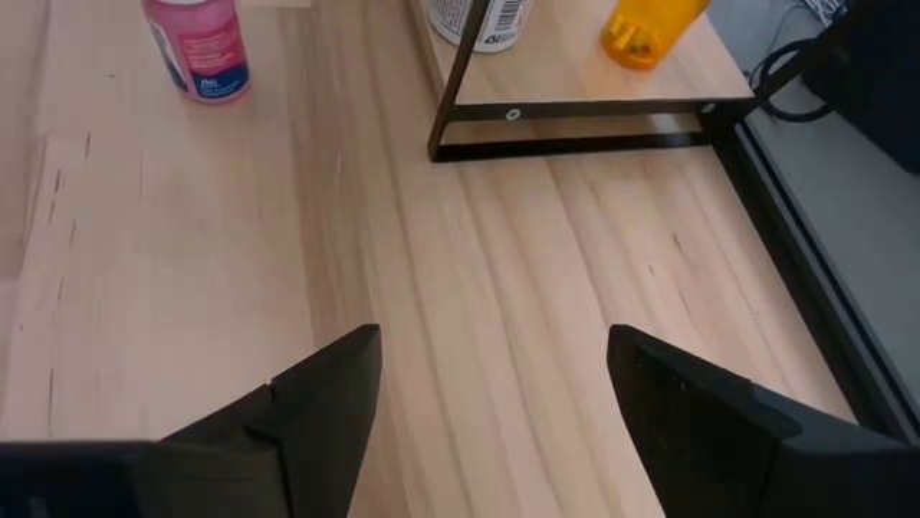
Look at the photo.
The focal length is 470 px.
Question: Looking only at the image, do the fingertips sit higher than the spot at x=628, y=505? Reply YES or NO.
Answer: YES

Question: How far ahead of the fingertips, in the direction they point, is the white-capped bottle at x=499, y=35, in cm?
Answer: ~16.3 cm

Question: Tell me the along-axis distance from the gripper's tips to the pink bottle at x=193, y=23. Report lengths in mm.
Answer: ~131 mm

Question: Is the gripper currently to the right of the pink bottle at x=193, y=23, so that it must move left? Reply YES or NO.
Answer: YES

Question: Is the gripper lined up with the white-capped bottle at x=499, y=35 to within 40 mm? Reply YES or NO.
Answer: NO

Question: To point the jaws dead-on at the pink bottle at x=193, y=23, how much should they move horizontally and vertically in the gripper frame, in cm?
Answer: left 12.7 cm / up 8.3 cm

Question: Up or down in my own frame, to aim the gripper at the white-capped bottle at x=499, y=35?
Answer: up

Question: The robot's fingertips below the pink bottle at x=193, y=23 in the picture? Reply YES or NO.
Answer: YES

